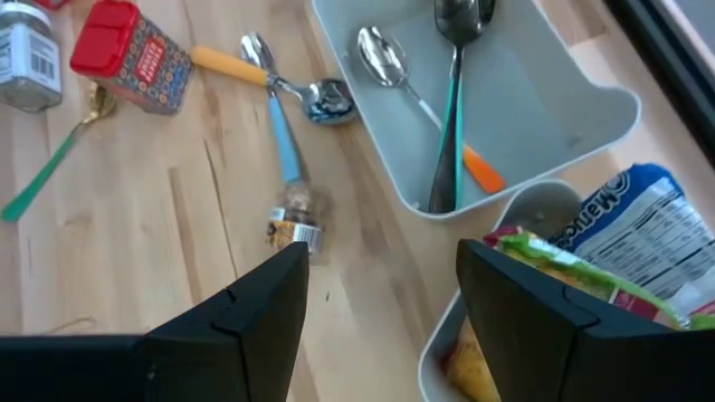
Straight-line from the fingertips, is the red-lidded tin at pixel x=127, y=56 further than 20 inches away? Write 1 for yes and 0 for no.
0
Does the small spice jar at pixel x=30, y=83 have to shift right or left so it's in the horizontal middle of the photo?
right
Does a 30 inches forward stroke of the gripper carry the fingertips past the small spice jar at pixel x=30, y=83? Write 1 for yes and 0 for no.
1
